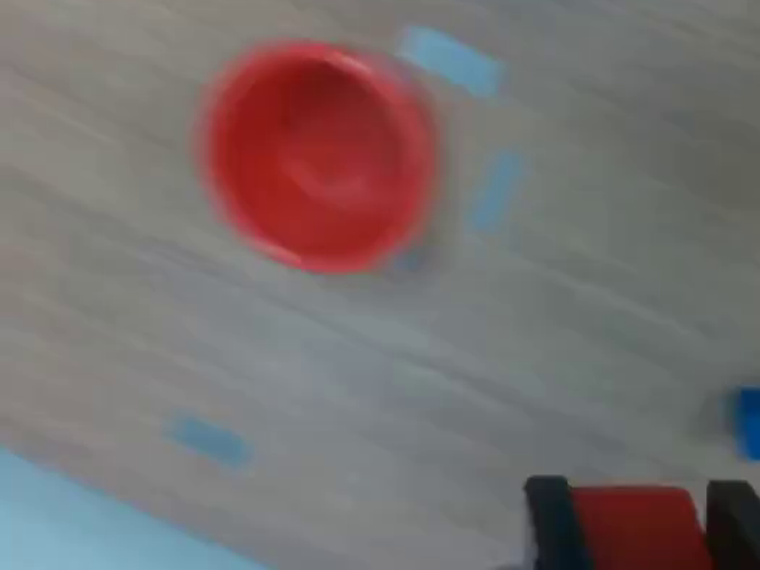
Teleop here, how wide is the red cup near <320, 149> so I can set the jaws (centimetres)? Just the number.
9.7
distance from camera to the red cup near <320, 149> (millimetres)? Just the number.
427
